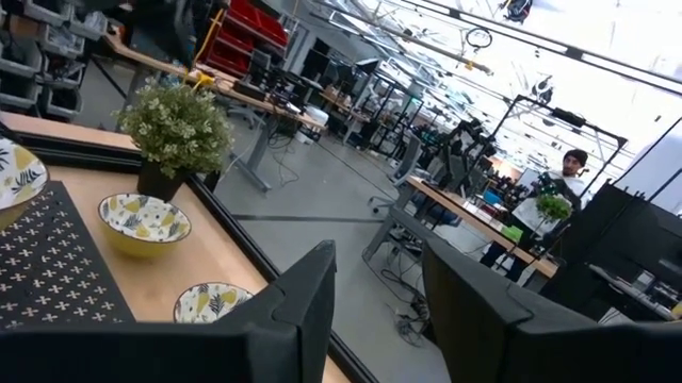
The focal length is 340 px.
Prompt: How far away along the pointing direction is the white pear-patterned mini bowl at pixel (209, 299) from the gripper fingertips? Roughly is fine. Use a full sentence.
Response: The approach-axis offset between the TCP and the white pear-patterned mini bowl at pixel (209, 299) is 25 centimeters.

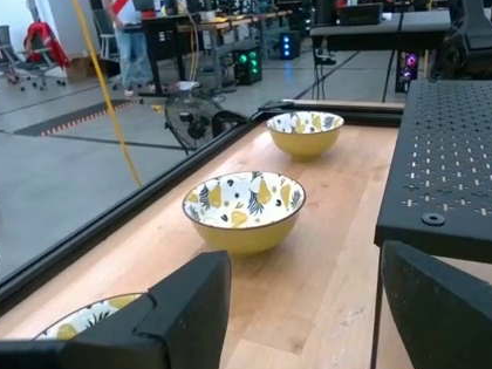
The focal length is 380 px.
Prompt: How far away along the pointing direction is the patterned mini bowl at pixel (73, 319) from the gripper fingertips? Roughly is fine. Use a full sentence.
Response: The approach-axis offset between the TCP and the patterned mini bowl at pixel (73, 319) is 11 centimeters.

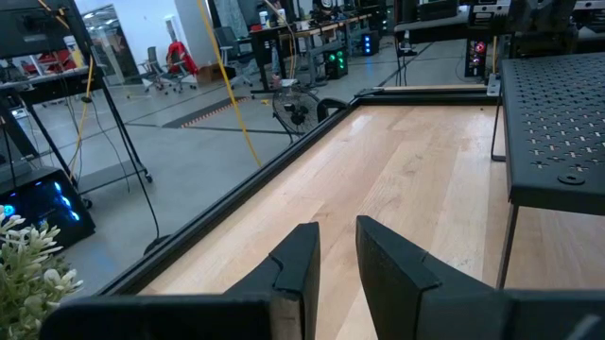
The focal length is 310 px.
Prompt: How far away along the pointing direction is the plant from the gripper fingertips? Roughly is fine. Use a full sentence.
Response: The approach-axis offset between the TCP and the plant is 2 centimeters.

